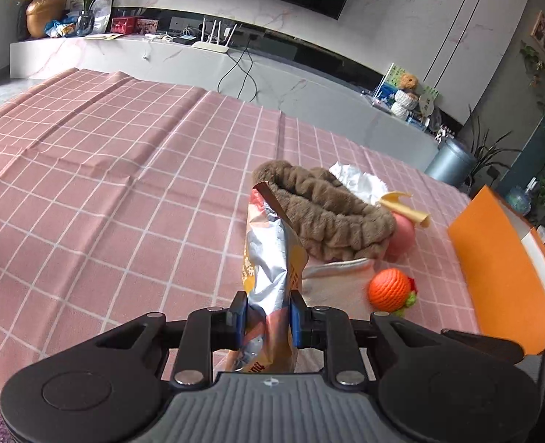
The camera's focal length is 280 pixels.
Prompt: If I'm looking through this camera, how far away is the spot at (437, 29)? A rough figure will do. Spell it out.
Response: Forty-seven inches

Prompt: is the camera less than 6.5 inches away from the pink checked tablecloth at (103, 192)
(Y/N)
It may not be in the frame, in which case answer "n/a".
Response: N

